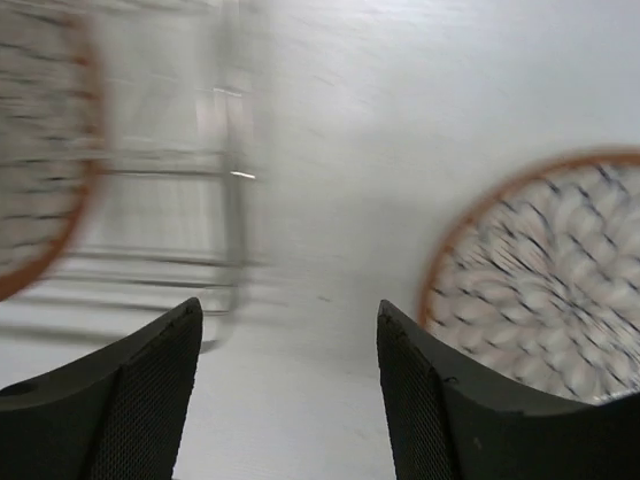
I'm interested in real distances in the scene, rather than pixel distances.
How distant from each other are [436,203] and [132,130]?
222 millimetres

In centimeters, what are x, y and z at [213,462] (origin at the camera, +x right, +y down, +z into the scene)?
(-9.8, 20.3, 39.7)

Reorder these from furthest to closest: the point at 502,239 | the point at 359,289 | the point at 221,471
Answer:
the point at 221,471 > the point at 359,289 > the point at 502,239

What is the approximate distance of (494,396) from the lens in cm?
7.3

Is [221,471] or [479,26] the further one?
[221,471]

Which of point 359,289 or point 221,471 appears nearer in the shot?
point 359,289

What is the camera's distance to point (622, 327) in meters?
0.28

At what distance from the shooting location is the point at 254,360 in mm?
359

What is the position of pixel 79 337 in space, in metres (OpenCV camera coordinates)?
(-0.212, 0.086, 0.385)

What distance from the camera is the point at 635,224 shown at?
0.877 ft

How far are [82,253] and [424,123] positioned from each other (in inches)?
11.18

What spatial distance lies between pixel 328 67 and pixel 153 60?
0.12 meters

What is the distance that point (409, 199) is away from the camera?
0.30 meters

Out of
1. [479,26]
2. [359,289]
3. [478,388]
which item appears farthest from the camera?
[359,289]

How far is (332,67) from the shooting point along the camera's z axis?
11.43 inches

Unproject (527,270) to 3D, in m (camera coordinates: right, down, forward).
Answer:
(0.137, 0.020, 0.298)

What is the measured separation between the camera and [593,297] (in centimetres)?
28.5

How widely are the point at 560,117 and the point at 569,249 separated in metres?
0.08

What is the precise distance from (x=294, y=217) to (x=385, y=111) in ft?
0.31

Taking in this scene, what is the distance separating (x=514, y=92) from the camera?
276 mm

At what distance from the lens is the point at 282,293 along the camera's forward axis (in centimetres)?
33.9

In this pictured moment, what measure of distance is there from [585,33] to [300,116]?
172mm

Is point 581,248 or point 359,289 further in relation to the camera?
point 359,289
